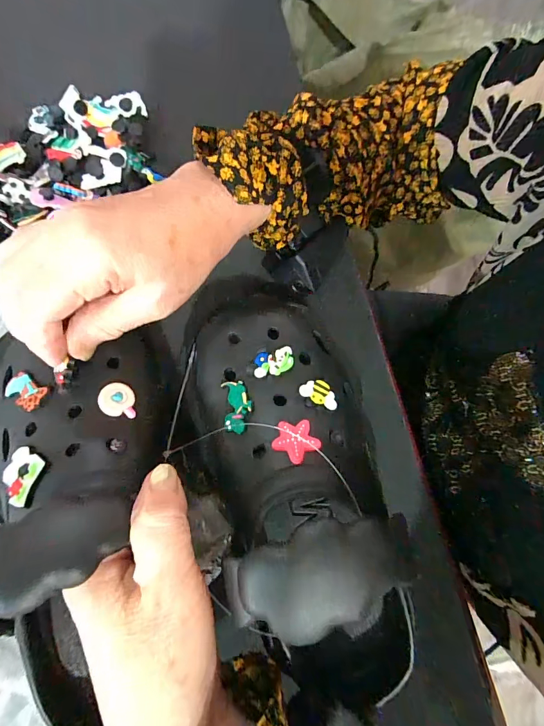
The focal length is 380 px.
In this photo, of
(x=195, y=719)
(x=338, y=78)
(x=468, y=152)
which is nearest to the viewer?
(x=195, y=719)

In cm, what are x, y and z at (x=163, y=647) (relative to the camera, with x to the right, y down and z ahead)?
(-4.1, 10.8, 14.3)

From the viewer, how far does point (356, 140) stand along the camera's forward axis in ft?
0.83

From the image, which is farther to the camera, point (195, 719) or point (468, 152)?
point (468, 152)

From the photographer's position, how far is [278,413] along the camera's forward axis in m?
0.21

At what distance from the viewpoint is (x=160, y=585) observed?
15.1 cm

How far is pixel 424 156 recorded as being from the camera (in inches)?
10.75

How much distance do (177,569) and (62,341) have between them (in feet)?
0.40

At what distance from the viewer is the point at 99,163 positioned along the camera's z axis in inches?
12.54

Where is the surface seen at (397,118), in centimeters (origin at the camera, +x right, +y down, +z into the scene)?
(9.1, -17.8, 27.4)

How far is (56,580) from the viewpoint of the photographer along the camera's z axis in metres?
0.15

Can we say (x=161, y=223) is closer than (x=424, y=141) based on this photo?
Yes

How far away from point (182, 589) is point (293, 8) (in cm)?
93.5

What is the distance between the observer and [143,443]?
20.6cm

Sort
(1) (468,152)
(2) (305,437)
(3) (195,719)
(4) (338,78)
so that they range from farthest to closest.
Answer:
(4) (338,78), (1) (468,152), (2) (305,437), (3) (195,719)

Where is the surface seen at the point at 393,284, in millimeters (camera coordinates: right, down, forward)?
(257, -165, 794)

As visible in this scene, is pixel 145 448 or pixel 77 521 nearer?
pixel 77 521

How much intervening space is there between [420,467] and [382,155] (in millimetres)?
231

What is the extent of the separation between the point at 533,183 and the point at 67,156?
1.156 feet

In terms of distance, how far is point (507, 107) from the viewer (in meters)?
0.23

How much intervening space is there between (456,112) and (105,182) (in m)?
0.27

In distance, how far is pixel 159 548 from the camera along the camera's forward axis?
157 millimetres

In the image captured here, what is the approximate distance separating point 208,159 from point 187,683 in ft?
0.80
